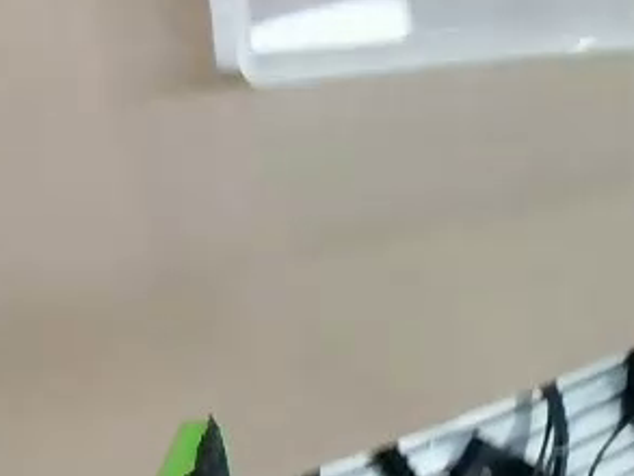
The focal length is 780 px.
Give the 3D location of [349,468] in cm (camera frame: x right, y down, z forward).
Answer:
(2.1, 16.8, 55.8)

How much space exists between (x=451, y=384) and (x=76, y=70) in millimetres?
255

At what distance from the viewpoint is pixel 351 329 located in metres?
0.397

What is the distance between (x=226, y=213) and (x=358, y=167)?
70mm

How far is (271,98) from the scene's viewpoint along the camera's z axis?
364 millimetres

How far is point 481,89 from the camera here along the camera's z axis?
40.6 cm

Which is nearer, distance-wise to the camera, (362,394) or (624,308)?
(362,394)

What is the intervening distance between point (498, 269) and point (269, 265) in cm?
13.3

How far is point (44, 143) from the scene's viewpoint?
1.079 ft

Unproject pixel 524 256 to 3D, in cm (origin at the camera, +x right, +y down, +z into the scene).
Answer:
(11.6, 1.1, 43.1)

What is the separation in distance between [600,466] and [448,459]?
0.581 feet

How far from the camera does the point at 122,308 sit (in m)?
0.352

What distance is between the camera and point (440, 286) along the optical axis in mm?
413

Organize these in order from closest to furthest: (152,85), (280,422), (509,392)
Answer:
(152,85)
(280,422)
(509,392)

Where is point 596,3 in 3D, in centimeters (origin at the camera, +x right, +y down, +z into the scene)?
(16.3, -13.9, 42.7)

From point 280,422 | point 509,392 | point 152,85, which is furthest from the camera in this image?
point 509,392

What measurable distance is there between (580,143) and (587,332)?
0.381ft

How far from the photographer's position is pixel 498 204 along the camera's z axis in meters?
0.419

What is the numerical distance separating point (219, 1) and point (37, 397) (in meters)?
0.194

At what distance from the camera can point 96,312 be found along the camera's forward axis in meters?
0.348

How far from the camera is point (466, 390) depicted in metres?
0.430

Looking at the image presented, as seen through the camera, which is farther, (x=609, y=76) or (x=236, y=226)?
(x=609, y=76)
